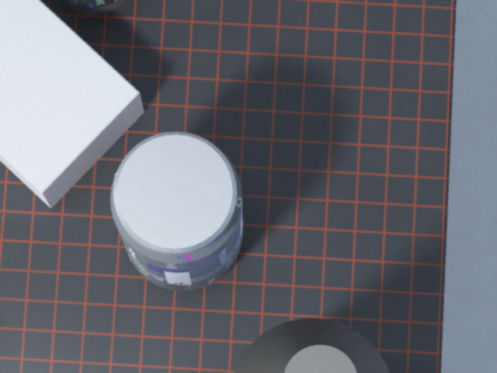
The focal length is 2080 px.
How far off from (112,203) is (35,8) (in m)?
0.142

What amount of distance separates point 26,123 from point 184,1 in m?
0.126

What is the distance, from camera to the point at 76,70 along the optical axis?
1105mm

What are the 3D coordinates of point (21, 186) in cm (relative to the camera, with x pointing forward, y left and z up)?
(114.8, 12.5, 0.0)

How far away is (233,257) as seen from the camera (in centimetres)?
111.4

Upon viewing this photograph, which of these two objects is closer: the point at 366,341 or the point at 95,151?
the point at 366,341

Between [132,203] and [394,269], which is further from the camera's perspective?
[394,269]

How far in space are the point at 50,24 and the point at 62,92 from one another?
0.123 ft

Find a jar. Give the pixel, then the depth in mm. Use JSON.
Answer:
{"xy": [178, 210], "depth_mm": 1005}

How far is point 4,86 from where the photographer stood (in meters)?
1.103

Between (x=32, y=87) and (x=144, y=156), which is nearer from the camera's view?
(x=144, y=156)

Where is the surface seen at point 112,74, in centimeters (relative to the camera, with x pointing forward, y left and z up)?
(110.5, 7.2, 6.0)

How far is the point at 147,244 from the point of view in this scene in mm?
1003

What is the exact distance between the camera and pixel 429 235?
3.752ft

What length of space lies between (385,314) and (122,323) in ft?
0.472

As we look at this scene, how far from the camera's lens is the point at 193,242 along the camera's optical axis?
1003 mm

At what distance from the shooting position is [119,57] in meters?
1.160

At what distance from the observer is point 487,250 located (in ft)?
5.926
